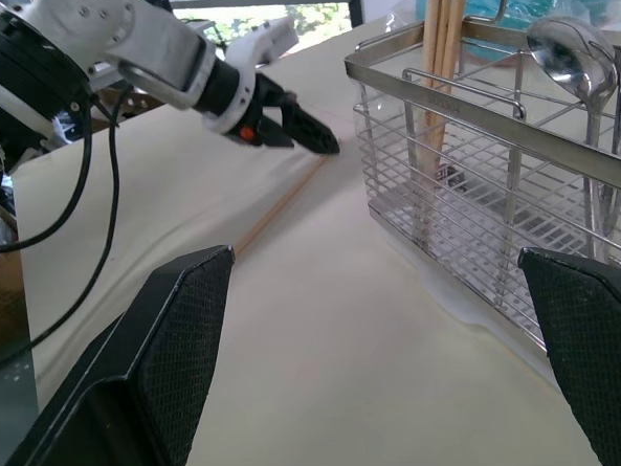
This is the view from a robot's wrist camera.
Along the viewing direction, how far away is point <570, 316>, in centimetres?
Approximately 8.1 centimetres.

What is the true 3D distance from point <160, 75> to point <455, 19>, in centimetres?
They're about 21.3 centimetres apart.

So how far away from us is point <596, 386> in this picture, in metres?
About 0.072 metres.

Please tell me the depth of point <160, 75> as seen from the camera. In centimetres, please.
Maybe 31.1 centimetres.

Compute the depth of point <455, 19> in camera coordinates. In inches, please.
Estimated at 10.7 inches.

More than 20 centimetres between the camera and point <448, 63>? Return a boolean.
True

